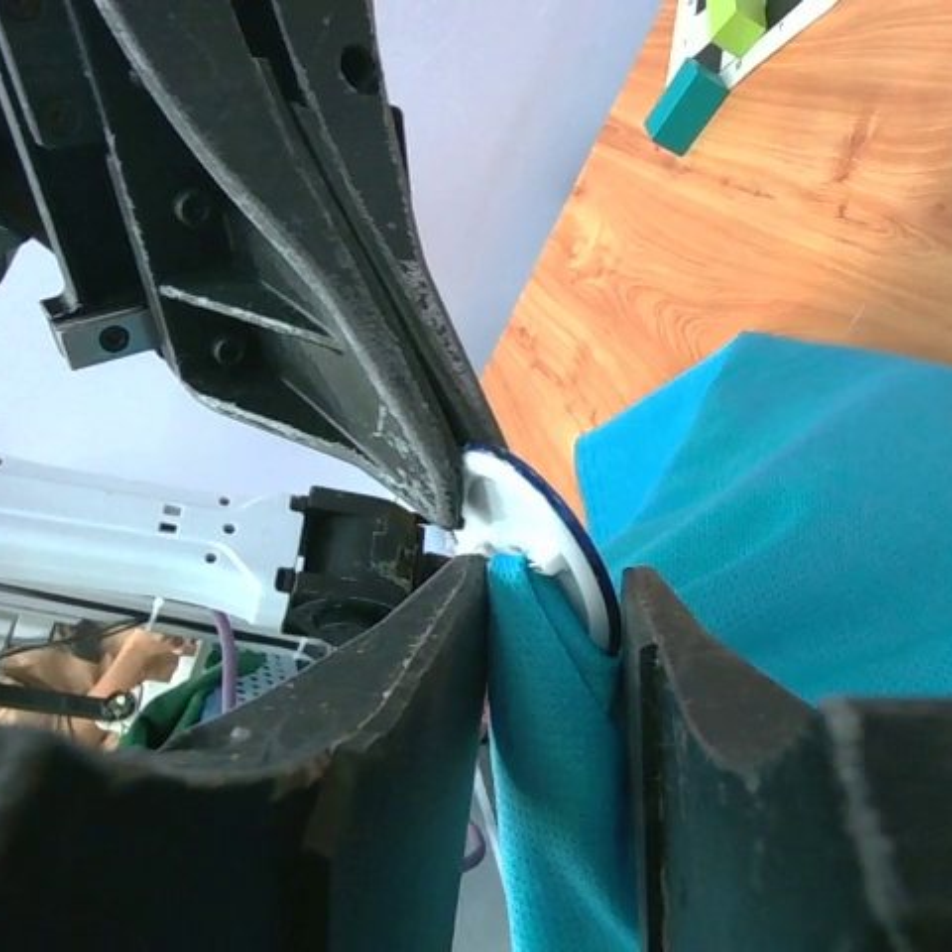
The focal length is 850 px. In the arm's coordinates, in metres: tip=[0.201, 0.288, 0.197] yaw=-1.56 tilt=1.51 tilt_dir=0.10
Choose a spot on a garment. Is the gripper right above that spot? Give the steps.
Garment: at (937, 536)
Going straight down, the gripper lands at: (552, 574)
Error right in the image: about -0.014 m, after correcting for the viewing angle (in raw pixels, the point is right of the landing spot)
Error up in the image: about 0.060 m
Image right, in the arm's axes = (cos(yaw), sin(yaw)) = (cos(-1.56), sin(-1.56)) = (0.011, -1.000)
Image up, in the arm's axes = (-sin(yaw), cos(yaw)) = (1.000, 0.011)
Move = error right * image right + error up * image up = -0.014 * (0.011, -1.000) + 0.060 * (1.000, 0.011) = (0.060, 0.015) m
Target = tip + move = (0.201, 0.288) + (0.060, 0.015) = (0.261, 0.303) m
Distance to move = sqrt(0.060^2 + 0.015^2) = 0.062 m
Lined up (within 0.02 m)? 0.062 >= 0.02, so no
